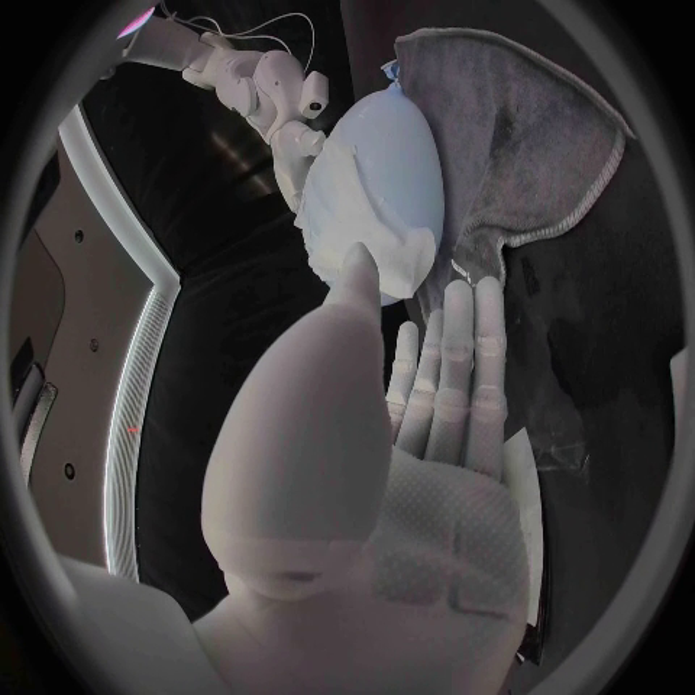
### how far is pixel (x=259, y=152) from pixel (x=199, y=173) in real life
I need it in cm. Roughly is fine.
It's about 42 cm.

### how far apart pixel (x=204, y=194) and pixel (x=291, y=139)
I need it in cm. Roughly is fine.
Roughly 128 cm in a straight line.

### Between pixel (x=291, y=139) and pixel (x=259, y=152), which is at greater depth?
Pixel (x=259, y=152) sits farther back.

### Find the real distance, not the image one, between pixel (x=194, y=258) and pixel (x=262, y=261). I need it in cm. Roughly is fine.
Close to 71 cm.

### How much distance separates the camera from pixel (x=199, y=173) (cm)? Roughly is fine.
It's about 82 cm away.

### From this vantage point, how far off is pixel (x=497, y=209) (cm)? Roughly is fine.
It's about 11 cm away.

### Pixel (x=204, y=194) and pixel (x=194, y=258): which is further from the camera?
Pixel (x=194, y=258) is deeper.

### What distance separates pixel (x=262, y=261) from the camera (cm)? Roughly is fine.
It's 110 cm away.

